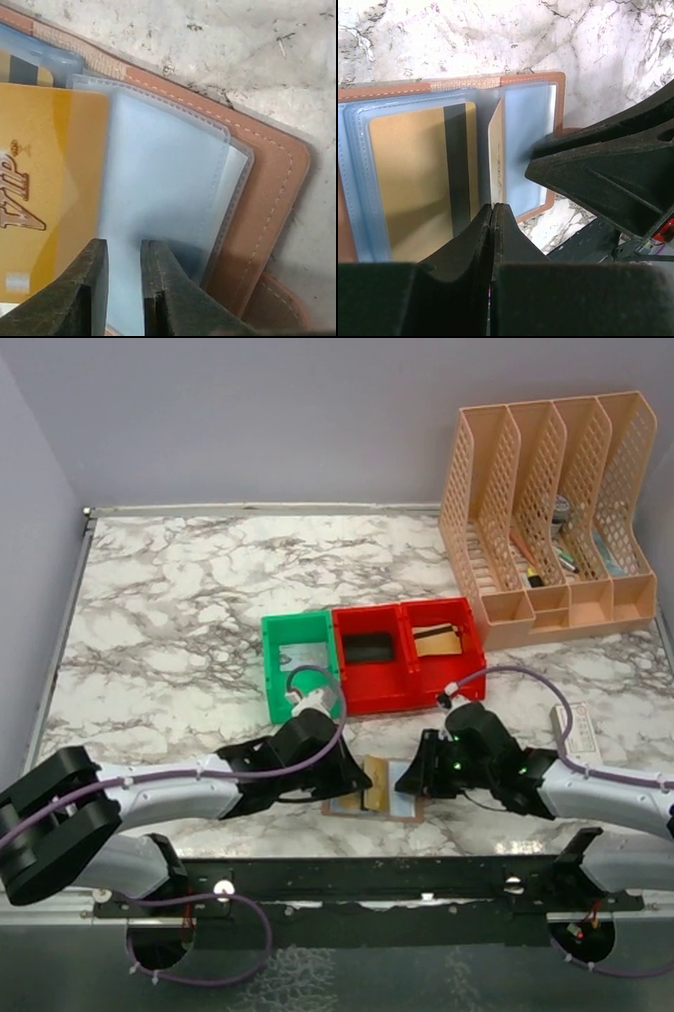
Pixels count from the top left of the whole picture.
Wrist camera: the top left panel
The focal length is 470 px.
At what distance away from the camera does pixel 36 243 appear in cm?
16.1

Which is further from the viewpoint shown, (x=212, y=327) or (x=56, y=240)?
(x=56, y=240)

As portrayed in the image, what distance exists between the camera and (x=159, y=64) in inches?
5.45

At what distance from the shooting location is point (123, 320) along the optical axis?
171mm

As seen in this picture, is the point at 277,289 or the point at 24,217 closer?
the point at 277,289

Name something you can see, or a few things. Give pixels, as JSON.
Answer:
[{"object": "clear blue sleeve", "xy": [162, 177]}]

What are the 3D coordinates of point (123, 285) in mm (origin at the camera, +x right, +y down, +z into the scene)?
(-16, 42, 165)

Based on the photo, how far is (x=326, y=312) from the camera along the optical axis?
0.13 m

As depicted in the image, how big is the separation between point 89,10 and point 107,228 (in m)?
0.07

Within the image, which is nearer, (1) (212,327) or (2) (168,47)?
(1) (212,327)

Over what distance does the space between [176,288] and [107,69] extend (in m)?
0.08

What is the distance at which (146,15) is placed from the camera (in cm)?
13.7

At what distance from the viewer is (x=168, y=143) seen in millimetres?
139

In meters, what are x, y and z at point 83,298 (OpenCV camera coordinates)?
(-0.018, 0.027, 0.095)

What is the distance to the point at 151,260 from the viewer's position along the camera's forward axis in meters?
0.12

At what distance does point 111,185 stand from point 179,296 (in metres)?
0.07

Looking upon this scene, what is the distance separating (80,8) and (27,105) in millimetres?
36

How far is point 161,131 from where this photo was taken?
0.14 metres
